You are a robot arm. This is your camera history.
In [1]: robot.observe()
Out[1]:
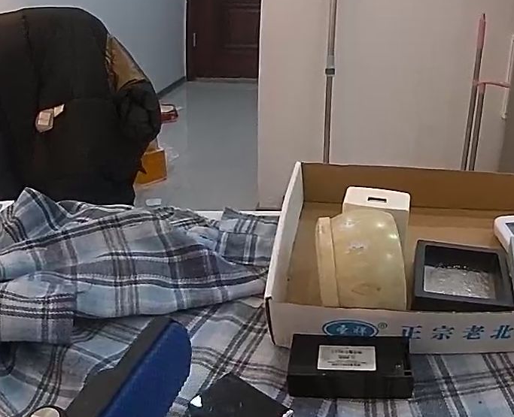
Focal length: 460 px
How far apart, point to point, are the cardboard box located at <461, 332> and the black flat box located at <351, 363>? 67mm.
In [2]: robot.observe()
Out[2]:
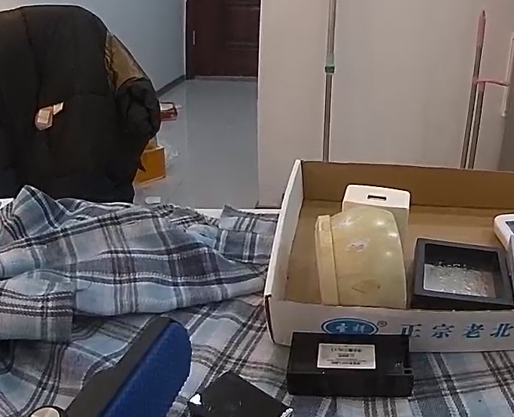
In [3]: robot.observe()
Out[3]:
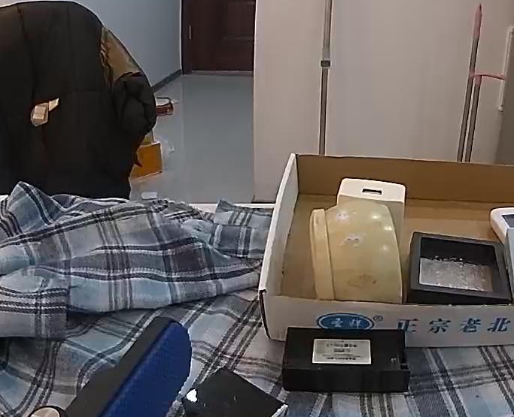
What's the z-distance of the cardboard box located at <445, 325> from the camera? 241mm.
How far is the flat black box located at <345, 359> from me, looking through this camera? 233mm.
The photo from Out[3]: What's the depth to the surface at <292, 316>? 254mm.
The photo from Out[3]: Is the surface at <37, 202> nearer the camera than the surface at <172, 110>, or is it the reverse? The surface at <37, 202>.
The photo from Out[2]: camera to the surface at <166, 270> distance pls 328mm.
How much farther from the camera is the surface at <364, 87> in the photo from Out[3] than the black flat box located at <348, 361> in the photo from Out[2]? 1368mm.
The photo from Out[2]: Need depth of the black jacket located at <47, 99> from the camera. 1291mm.
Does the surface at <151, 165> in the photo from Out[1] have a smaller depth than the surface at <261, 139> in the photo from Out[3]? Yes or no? No.
